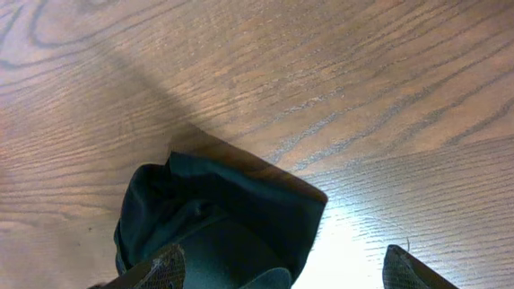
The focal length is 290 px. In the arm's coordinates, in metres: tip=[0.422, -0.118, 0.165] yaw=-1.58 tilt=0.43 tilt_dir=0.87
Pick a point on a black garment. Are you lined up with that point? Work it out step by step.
Black garment: at (239, 223)
Spot straight below the gripper: (351, 170)
Error right in the picture ≈ -0.090 m
Error up in the picture ≈ -0.047 m
Picture right, in the arm's axes = (cos(yaw), sin(yaw)) = (cos(-1.58), sin(-1.58)) = (-0.009, -1.000)
Picture up, in the arm's axes = (-sin(yaw), cos(yaw)) = (1.000, -0.009)
Move = error right × picture right + error up × picture up = -0.090 × (-0.009, -1.000) + (-0.047) × (1.000, -0.009) = (-0.046, 0.090) m
New position = tip + move = (0.422, -0.118) + (-0.046, 0.090) = (0.376, -0.028) m
Length of the move = √((-0.046)² + 0.090²) = 0.101 m
Lined up (within 0.02 m)? 0.101 ≥ 0.02, so no
